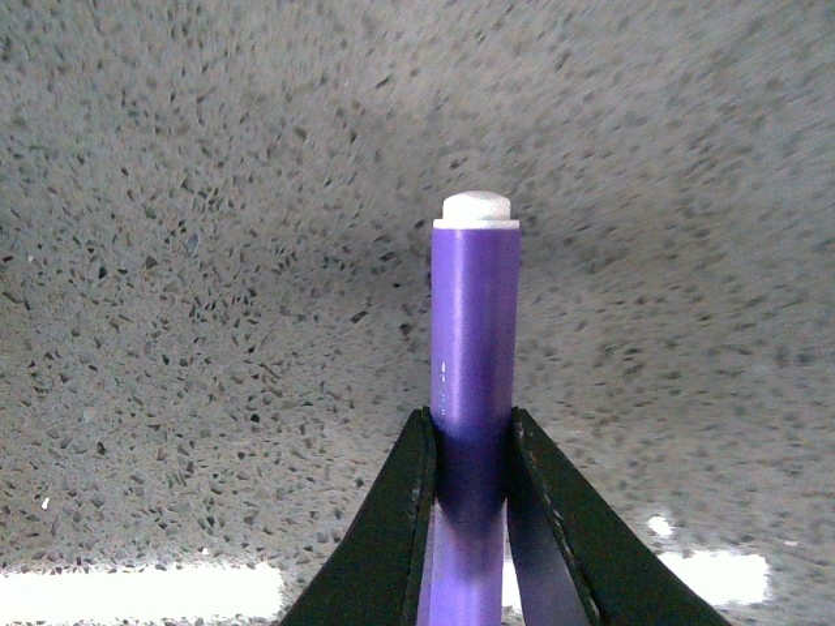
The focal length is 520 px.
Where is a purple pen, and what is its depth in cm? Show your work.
Pixel: (476, 240)
Edges: (430, 408), (510, 409)
Size in pixels = sqrt((510 - 430)**2 + (409 - 408)**2) = 80 px
Real size ~ 1.4 cm
Depth = focal length * real size / size in pixels = 520 * 1.4 / 80 = 9.1 cm
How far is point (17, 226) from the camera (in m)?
0.11
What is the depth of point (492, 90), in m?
0.11
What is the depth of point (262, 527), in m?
0.12
